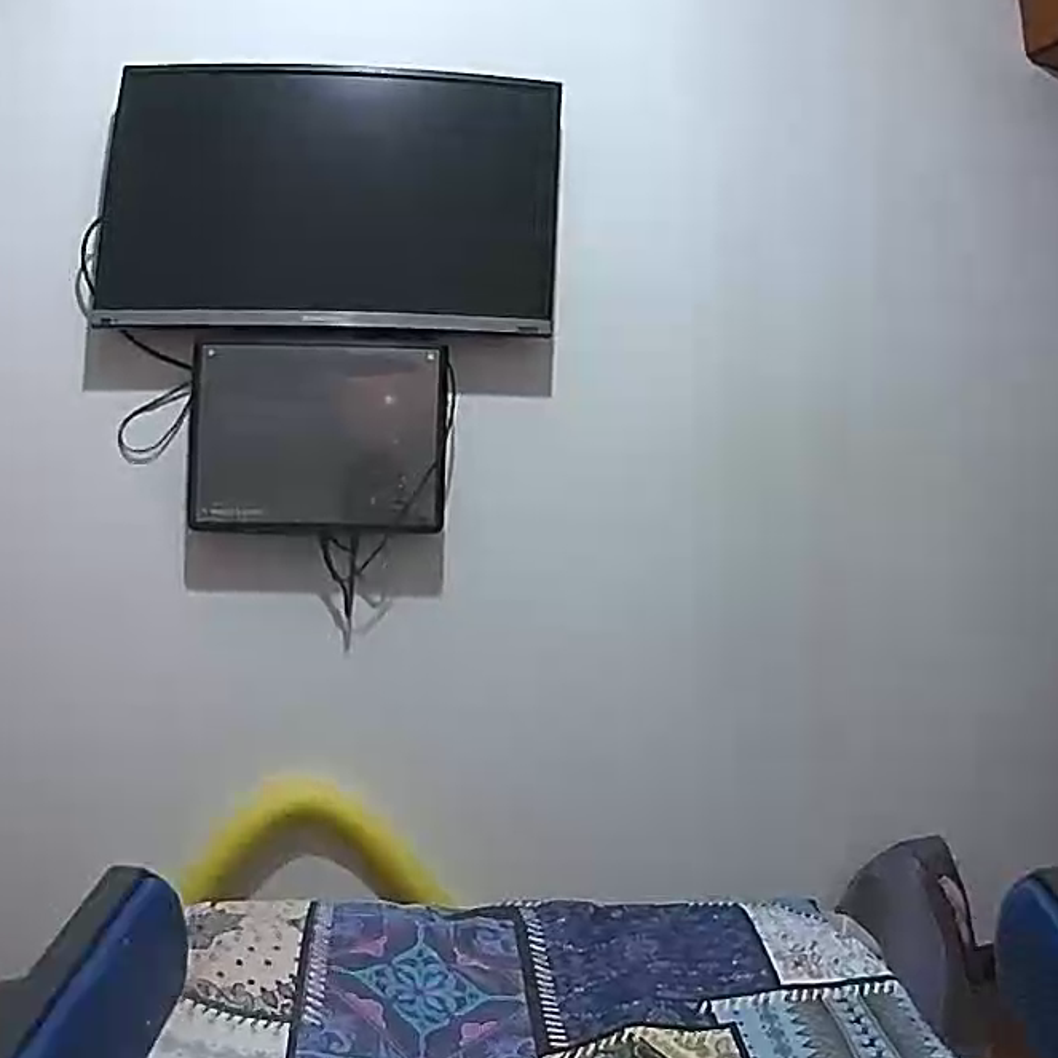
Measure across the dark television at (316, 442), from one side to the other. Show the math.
Real size ≈ 28.7 cm
Opposite edges: (315, 532), (319, 340)
Size in pixels = √((319 − 315)² + (532 − 340)²) = 192 px
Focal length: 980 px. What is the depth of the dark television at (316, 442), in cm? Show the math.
Depth = focal length × real size ÷ size in pixels = 980 × 28.7 ÷ 192 = 146.5 cm
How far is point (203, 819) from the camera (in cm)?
147.3
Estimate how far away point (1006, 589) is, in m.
1.840
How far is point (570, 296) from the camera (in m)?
1.559
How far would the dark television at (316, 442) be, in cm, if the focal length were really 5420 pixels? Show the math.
Depth = focal length × real size ÷ size in pixels = 5420 × 28.7 ÷ 192 = 810.2 cm
